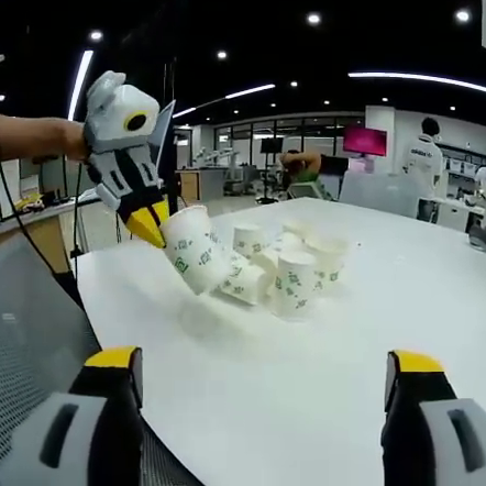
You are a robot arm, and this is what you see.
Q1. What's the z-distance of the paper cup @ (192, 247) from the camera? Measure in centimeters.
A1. Somewhere near 22.9 cm.

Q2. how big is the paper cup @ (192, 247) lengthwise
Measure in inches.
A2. 3.5 in or so.

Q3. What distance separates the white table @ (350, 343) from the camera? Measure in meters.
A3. The white table @ (350, 343) sits about 0.257 m away.

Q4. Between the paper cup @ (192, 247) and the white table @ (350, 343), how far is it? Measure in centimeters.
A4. It's about 22.1 cm.

